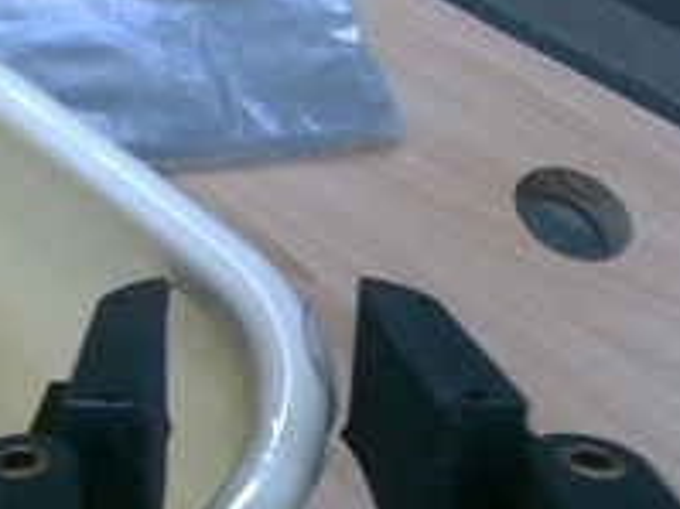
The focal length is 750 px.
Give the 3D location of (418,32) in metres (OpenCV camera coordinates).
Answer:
(0.036, -0.108, 0.380)

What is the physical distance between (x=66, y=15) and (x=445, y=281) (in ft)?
0.662

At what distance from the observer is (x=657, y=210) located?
13.59 inches

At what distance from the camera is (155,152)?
293mm

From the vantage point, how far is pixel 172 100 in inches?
12.05

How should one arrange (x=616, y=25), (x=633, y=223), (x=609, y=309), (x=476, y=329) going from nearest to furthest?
(x=476, y=329) → (x=609, y=309) → (x=633, y=223) → (x=616, y=25)

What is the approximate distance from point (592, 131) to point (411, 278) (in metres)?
0.130

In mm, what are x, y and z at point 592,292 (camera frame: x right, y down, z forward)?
(95, 15, 310)

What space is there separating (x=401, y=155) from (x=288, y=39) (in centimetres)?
7.3

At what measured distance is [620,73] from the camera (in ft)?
4.619

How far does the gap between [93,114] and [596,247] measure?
0.695 ft

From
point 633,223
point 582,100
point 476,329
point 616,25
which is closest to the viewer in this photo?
point 476,329

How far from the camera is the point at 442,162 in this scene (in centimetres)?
33.2

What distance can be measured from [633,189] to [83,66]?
0.796 ft

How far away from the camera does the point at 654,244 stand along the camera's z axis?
33.2 cm

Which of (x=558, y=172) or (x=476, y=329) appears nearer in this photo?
(x=476, y=329)

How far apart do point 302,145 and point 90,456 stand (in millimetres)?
248

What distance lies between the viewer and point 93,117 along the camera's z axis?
29.6 cm

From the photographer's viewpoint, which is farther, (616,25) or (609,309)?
(616,25)

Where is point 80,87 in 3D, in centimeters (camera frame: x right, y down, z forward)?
(-11.0, -7.2, 30.4)

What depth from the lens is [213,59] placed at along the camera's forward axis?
0.323 metres

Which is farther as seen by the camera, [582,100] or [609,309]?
[582,100]

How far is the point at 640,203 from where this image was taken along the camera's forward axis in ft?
1.131
